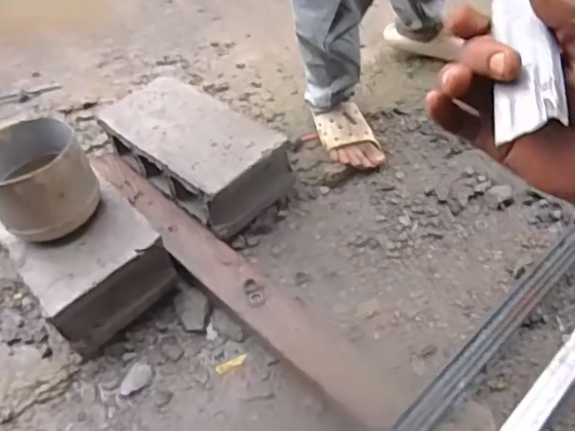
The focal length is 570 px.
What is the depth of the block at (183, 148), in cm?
115.6
